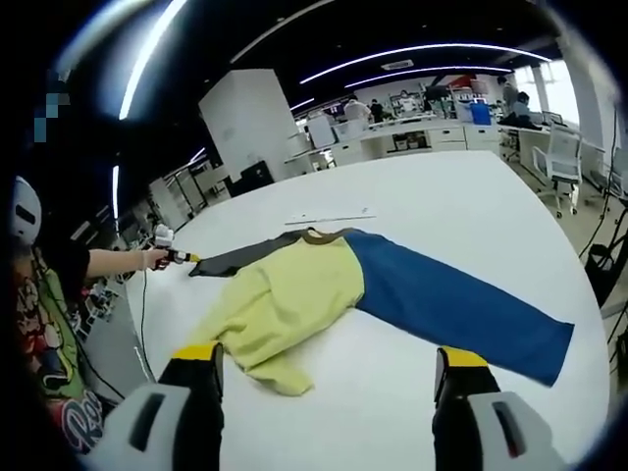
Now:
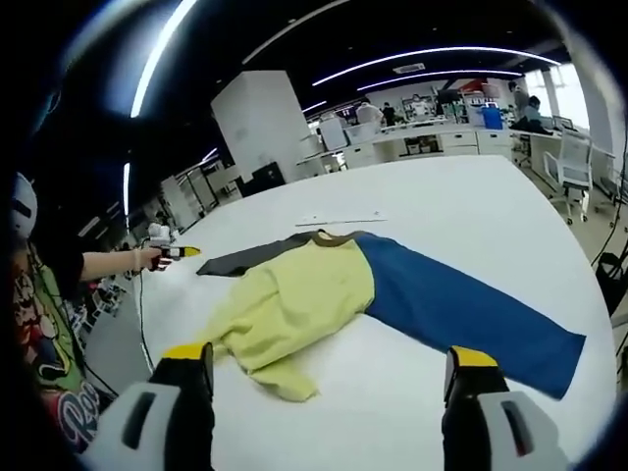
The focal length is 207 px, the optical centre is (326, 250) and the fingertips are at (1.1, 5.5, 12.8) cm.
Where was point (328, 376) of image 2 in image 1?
[322, 371]
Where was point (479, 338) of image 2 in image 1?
[470, 331]
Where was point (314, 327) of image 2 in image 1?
[306, 325]
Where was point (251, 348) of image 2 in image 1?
[246, 346]
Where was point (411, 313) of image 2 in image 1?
[402, 309]
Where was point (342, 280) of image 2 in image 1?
[333, 277]
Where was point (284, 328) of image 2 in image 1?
[277, 325]
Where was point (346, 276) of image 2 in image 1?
[336, 273]
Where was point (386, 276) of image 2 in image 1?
[375, 272]
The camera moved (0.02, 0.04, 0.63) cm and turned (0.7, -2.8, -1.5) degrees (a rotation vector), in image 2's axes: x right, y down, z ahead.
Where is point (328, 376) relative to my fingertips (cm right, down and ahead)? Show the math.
Match in image 1: (322, 371)
Lens distortion: too large to triangulate
Depth: about 20.7 cm
Right of the camera: about 0.3 cm
Down from the camera: about 14.5 cm
From the fingertips = (right, down, depth) - fingertips = (0.3, 14.5, 20.7) - (1.1, 5.5, 12.8) = (-0.8, 9.0, 7.9) cm
If I closed now, would that point be between the fingertips? no
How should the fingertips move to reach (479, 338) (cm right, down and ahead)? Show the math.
Match in image 1: (470, 331)
Lens distortion: too large to triangulate
Depth: about 16.7 cm
Right of the camera: about 16.8 cm
Down from the camera: about 9.6 cm
From the fingertips = (right, down, depth) - fingertips = (16.8, 9.6, 16.7) - (1.1, 5.5, 12.8) = (15.7, 4.1, 3.9) cm
If I closed now, would that point be between the fingertips? no
